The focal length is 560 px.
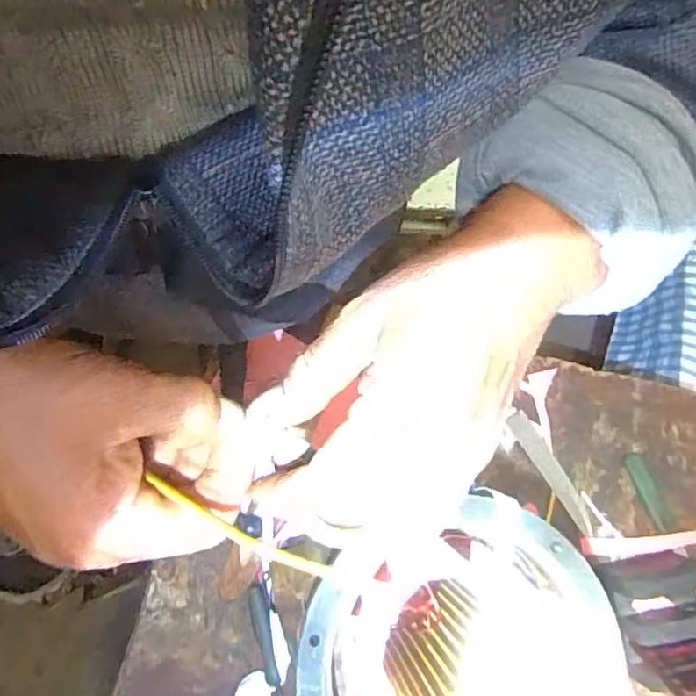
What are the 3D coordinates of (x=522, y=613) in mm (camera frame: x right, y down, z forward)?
(125, 189, 421)

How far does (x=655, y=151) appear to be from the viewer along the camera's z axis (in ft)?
0.688

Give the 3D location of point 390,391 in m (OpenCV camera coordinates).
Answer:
(0.016, 0.015, 0.213)

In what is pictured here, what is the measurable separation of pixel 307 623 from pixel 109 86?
0.330 meters

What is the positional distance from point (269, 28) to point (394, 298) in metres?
0.135

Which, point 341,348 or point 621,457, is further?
point 621,457

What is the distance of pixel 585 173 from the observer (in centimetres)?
20.6

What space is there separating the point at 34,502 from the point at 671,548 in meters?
0.795

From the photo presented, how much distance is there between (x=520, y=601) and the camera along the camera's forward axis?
42.2 centimetres

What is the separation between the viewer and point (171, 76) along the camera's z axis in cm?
20.6

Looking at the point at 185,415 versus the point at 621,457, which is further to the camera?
the point at 621,457

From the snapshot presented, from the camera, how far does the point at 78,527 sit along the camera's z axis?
0.194 m

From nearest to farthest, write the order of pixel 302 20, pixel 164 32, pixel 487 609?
pixel 302 20, pixel 164 32, pixel 487 609

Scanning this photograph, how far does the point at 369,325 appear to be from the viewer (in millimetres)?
230

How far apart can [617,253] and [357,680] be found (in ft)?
1.063

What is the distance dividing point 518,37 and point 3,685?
1478 millimetres

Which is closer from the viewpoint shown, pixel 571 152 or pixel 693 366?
pixel 571 152

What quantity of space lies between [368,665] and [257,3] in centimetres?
40.6

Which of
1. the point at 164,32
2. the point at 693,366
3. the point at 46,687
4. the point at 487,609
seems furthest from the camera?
the point at 46,687

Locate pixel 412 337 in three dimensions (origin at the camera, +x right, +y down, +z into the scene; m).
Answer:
(0.025, -0.005, 0.216)

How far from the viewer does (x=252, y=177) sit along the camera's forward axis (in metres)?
0.206

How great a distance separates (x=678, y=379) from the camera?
3.422 ft

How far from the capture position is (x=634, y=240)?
0.219 meters
